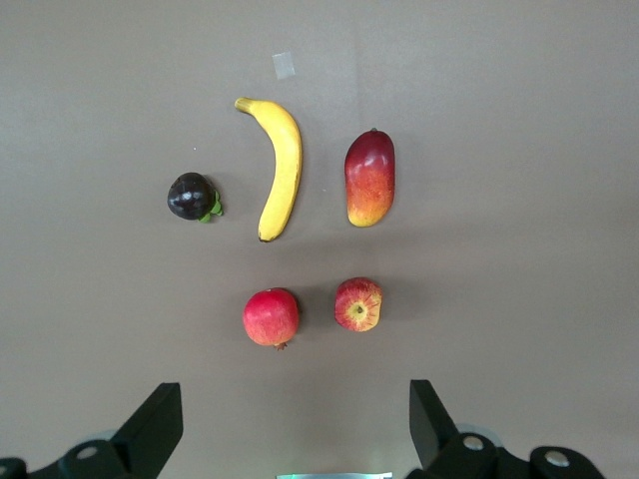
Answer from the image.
Query: Could you tell me how far to the left or right the banana at 274,119 is from the fingers? Give it in centimetres. Format: JSON Count right as positive.
Result: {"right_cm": -5.1}
Query: Could you tell me how far to the left or right the apple at 357,298 is from the fingers? Give it in centimetres. Format: JSON Use signs: + is right.
Result: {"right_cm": 5.6}
Query: Could you tell me how far to the left or right the elongated red-yellow fruit at 369,165 is from the fingers? Give it in centimetres. Format: JSON Use signs: + is right.
Result: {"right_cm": 6.6}
Query: Could you tell me how far to the left or right the red fruit at 272,314 is from the fingers? Give it in centimetres. Format: JSON Positive means right.
Result: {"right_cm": -5.8}
Query: On the wrist camera, does the arm need to shift up or down to be pointed dead at the elongated red-yellow fruit at 369,165? Format: JSON
Result: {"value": "up"}
Query: Based on the hand-eye camera, up or down to aim at the banana at 274,119? Format: JSON
Result: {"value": "up"}
